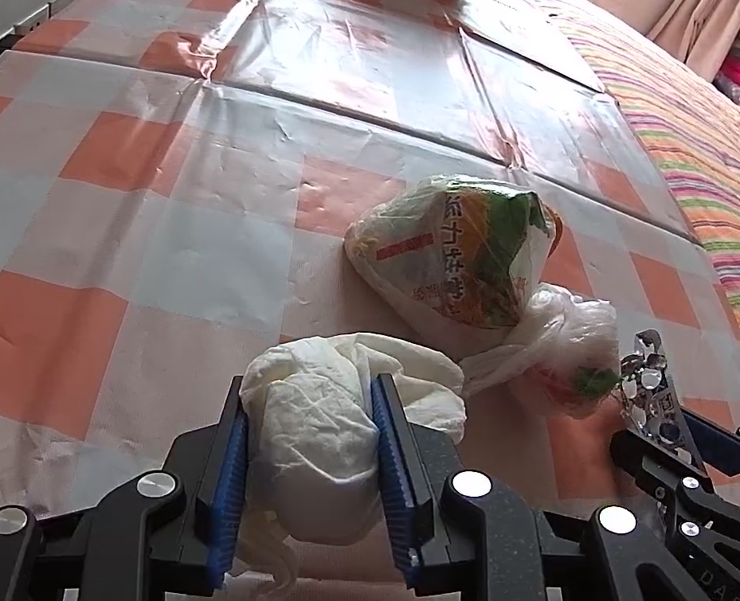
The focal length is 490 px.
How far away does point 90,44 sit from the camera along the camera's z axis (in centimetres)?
24.8

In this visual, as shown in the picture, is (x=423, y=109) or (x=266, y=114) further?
(x=423, y=109)

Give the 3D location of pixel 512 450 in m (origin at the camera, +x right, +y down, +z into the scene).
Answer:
(0.056, 0.058, 0.179)

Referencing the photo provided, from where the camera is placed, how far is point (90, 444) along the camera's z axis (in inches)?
5.00

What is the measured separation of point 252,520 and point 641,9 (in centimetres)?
305.2

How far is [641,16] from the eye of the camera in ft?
7.003

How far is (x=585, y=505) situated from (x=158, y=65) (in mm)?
321

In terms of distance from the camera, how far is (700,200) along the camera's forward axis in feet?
1.484

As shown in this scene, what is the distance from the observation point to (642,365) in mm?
212

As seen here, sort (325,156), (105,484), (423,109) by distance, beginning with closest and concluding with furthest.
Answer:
(105,484)
(325,156)
(423,109)

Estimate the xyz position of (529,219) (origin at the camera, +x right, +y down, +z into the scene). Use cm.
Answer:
(5.8, -2.9, 17.0)

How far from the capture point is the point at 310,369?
10.9cm

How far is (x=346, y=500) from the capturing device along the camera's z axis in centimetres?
9.2

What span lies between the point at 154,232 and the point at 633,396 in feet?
0.738

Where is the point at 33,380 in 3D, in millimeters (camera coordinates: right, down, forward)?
(-107, 28, 130)

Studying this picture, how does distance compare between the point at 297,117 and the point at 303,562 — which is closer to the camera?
the point at 303,562

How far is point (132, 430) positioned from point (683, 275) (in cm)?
36.3

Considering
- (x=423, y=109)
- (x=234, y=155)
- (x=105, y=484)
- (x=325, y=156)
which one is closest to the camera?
(x=105, y=484)

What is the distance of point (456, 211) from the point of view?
0.559 ft

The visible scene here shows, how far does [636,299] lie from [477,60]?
274 millimetres

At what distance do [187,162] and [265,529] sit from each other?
0.573 feet

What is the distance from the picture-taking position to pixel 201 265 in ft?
0.594

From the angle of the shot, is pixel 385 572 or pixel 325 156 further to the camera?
pixel 325 156
